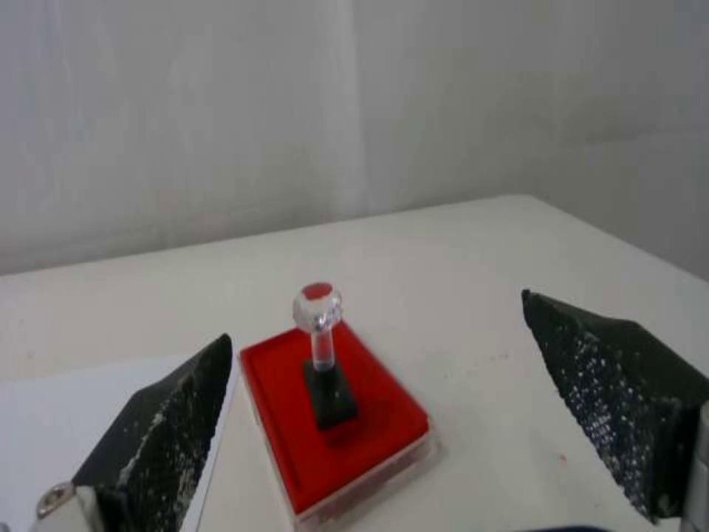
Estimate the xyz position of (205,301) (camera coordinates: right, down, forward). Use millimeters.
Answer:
(-163, 26, 389)

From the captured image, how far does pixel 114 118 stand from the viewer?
490 mm

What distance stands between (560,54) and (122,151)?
2.129ft

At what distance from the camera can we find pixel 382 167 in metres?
0.549

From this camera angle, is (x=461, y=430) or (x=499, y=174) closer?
(x=461, y=430)

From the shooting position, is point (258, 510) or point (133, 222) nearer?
point (258, 510)

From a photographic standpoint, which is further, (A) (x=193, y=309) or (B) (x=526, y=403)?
(A) (x=193, y=309)

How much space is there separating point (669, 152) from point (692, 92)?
0.071 m

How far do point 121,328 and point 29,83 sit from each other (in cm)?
31.7

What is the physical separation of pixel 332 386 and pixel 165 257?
1.280ft

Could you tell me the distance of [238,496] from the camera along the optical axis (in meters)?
0.204

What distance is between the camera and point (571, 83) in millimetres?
546

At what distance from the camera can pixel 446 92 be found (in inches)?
20.84

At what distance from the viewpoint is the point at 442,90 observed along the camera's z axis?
52.8 centimetres

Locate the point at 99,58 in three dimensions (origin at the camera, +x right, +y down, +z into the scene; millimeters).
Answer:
(-338, -209, 468)

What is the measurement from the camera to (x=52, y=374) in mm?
309

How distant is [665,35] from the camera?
1.758ft
